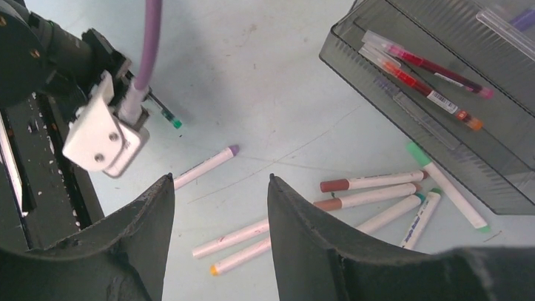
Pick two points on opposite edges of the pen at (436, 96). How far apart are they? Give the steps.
Real span ≈ 14.1 cm
Opposite edges: (363, 47), (482, 127)
Apparent span = √((482 − 363)² + (127 − 47)²) = 143 px
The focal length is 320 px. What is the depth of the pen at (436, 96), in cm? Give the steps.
Depth = focal length × real span / apparent span = 320 × 14.1 / 143 = 31.6 cm
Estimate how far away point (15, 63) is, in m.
0.175
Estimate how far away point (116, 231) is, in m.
0.084
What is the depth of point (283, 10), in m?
0.430
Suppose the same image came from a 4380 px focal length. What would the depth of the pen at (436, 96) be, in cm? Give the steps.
Depth = focal length × real span / apparent span = 4380 × 14.1 / 143 = 431.9 cm
